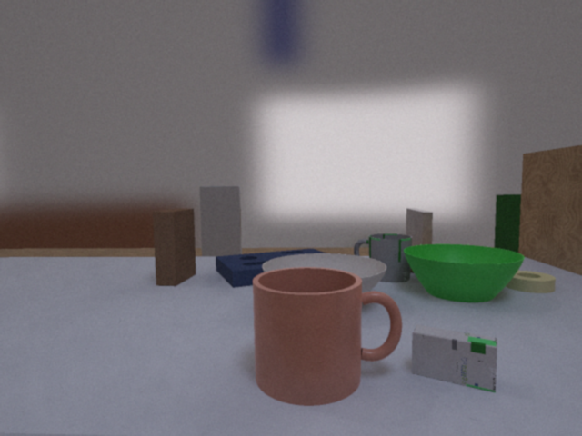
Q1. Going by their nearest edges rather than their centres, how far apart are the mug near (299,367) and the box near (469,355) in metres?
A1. approx. 0.014 m

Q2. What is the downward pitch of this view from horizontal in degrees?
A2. approx. 5 degrees

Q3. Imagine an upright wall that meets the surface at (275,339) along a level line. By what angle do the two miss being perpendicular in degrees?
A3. approx. 90 degrees

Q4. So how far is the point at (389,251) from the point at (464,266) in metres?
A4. approx. 0.150 m

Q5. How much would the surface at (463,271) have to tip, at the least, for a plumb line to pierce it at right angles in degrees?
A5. approx. 68 degrees

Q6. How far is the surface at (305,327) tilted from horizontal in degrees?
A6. approx. 90 degrees

